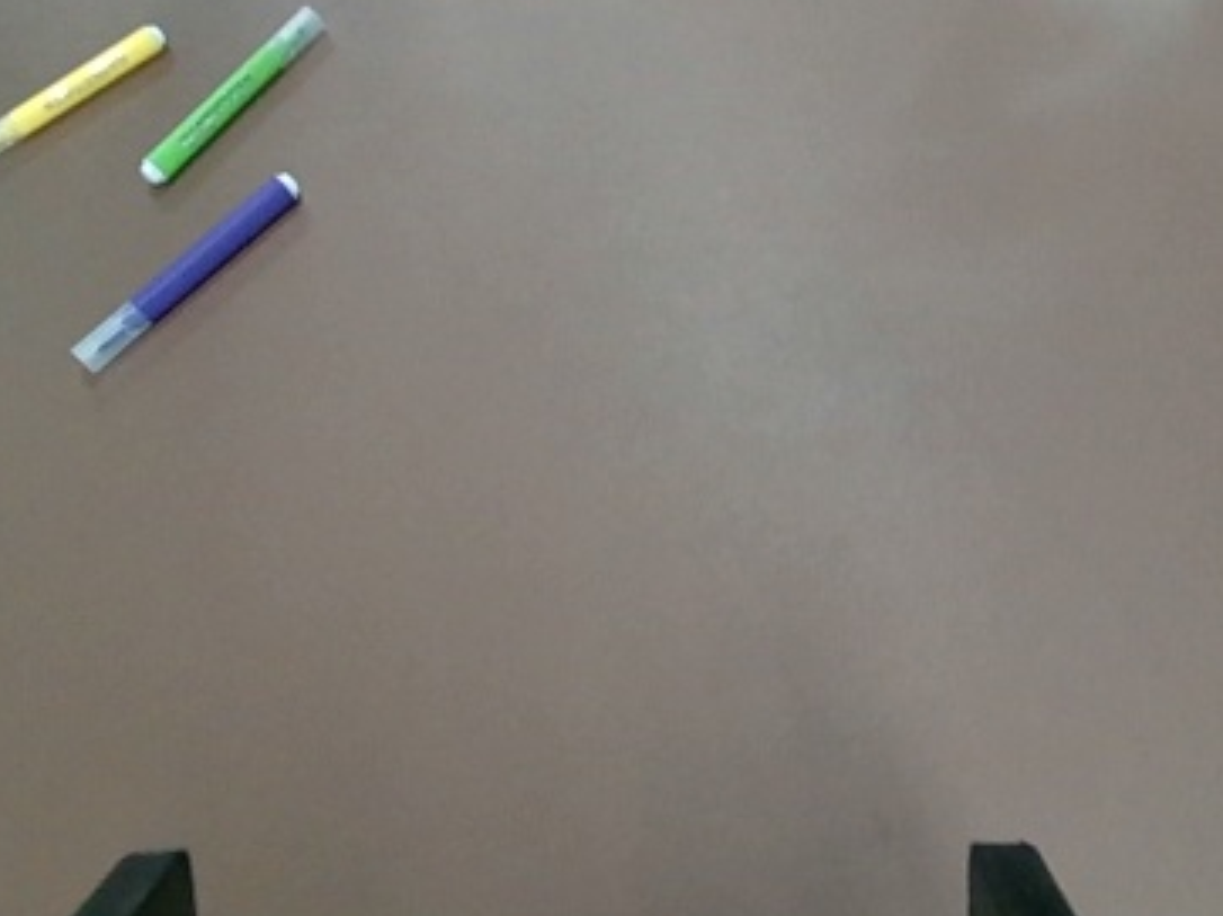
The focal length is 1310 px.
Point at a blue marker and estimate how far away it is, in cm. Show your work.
Position in the image: (282, 190)
Endpoints: (82, 363), (295, 181)
Apparent size = sqrt((295 - 82)^2 + (363 - 181)^2) = 280 px
Actual size: about 13.1 cm
Depth = focal length * actual size / apparent size = 1310 * 13.1 / 280 = 61.3 cm
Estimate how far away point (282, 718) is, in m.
0.474
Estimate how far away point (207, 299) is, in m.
0.617
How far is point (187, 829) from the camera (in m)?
0.457
